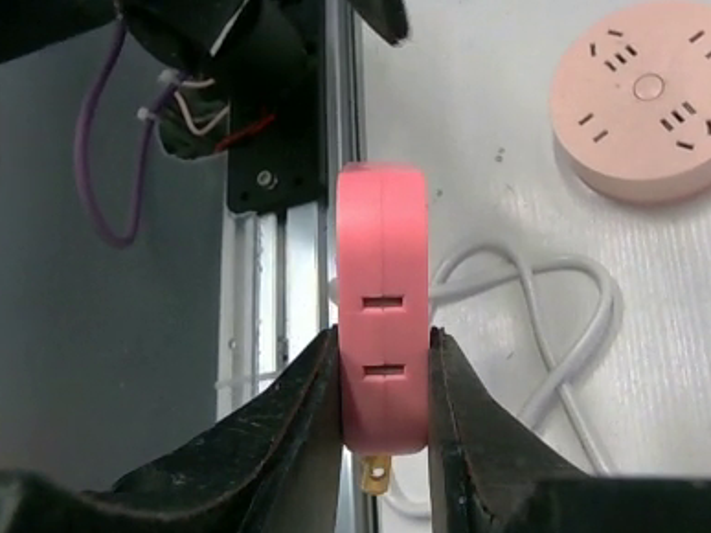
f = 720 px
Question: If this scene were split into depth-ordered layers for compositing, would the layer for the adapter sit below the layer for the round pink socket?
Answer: no

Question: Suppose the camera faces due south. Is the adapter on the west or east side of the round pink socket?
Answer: east

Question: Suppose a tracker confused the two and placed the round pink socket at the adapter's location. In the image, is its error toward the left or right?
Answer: left

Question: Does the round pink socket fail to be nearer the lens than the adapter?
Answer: yes

